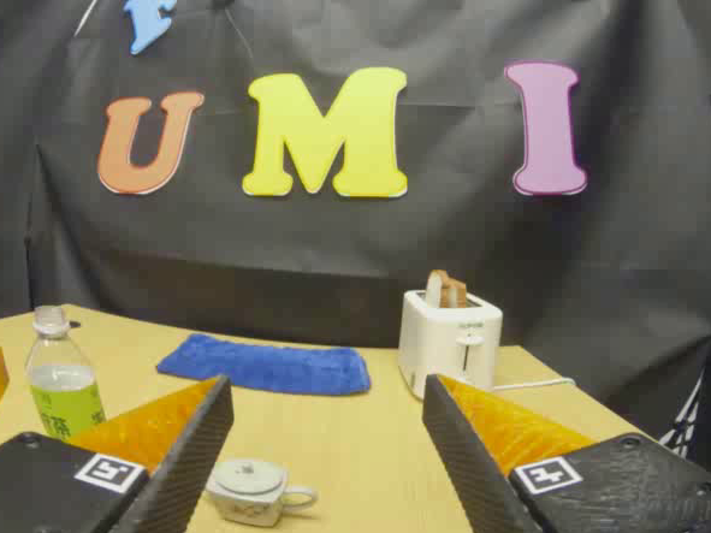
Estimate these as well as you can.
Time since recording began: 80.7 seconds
Q1. How much distance separates the camera from the point at pixel [256, 491]? Answer in centimetres. Answer in JSON.
A1. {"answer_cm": 24.2}

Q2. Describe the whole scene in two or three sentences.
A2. A light wooden surface holds a plastic bottle with a green label, a folded blue cloth, a white toaster with bread in it, and a small pale ceramic vessel with a handle. Behind it hangs a dark cloth with colourful letters on it, including U, M and I. Two gripper fingers with orange inner parts reach in from the bottom corners.

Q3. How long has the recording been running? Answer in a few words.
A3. 80.7 seconds

Q4. Which is the more faraway one, pixel [572, 136] or pixel [87, 289]? Answer in JSON.
A4. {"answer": "pixel [87, 289]"}

Q5. is pixel [268, 475] behind pixel [86, 208] depth-wise
Answer in JSON.
A5. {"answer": false}

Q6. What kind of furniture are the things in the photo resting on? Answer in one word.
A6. Table

Q7. Pixel [199, 313] is further than pixel [398, 380] by how much? Answer in centimetres. Answer in JSON.
A7. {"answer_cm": 17.7}

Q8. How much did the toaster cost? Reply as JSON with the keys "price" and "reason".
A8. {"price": null, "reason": "The photo can't show what the toaster cost."}

